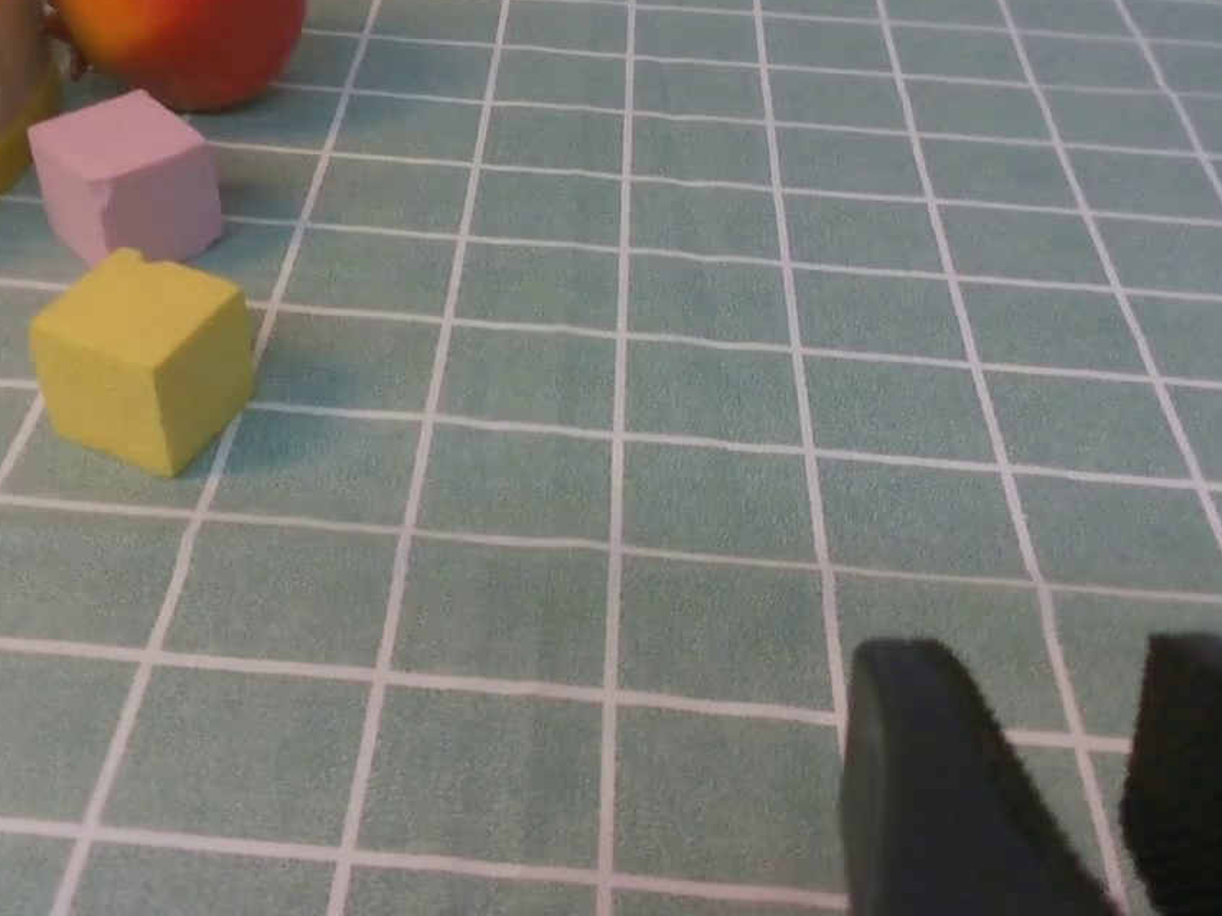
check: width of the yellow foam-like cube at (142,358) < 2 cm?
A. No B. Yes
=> A. No
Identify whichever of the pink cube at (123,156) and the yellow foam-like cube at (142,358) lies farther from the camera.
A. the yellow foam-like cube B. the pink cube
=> B. the pink cube
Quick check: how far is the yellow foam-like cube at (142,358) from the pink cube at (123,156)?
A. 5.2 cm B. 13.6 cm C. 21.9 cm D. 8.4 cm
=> D. 8.4 cm
